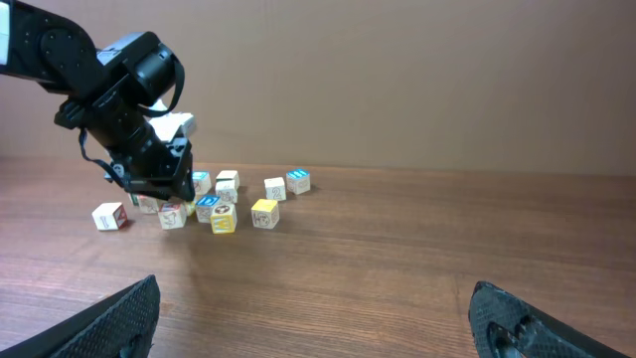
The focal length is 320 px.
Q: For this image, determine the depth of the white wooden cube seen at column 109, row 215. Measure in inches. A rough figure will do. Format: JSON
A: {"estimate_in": 18}
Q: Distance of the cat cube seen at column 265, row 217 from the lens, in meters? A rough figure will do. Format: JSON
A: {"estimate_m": 0.45}
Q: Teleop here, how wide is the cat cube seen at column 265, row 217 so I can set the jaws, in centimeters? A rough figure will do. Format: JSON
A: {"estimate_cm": 4}
